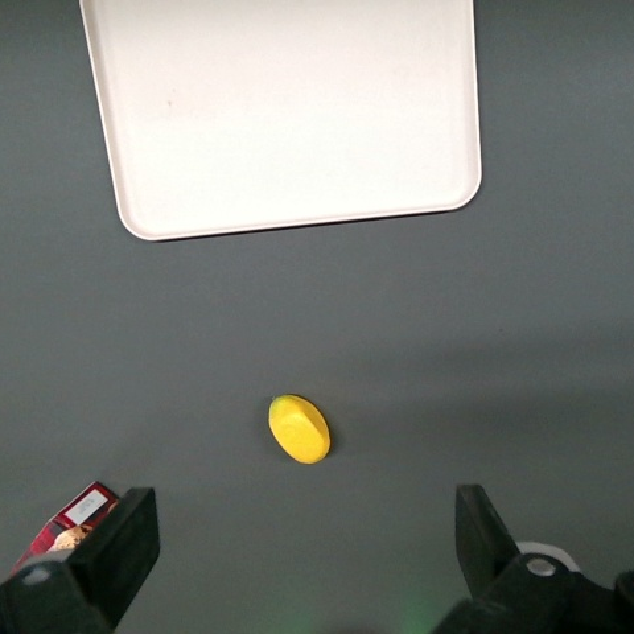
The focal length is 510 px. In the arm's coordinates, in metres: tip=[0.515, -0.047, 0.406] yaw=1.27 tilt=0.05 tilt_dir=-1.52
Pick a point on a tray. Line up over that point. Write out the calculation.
Tray: at (291, 114)
Where the gripper would land: (346, 303)
Error right in the image ≈ -0.055 m
Error up in the image ≈ 0.197 m
Image right, in the arm's axes = (cos(yaw), sin(yaw)) = (cos(1.27), sin(1.27)) = (0.296, 0.955)
Image up, in the arm's axes = (-sin(yaw), cos(yaw)) = (-0.955, 0.296)
Move = error right · image right + error up · image up = -0.055 · (0.296, 0.955) + 0.197 · (-0.955, 0.296) = (-0.204, 0.006) m
Target = tip + move = (0.515, -0.047) + (-0.204, 0.006) = (0.311, -0.041) m
Length of the move = √((-0.204)² + 0.006²) = 0.204 m
Lined up before the move (within 0.02 m)? 0.204 ≥ 0.02, so no
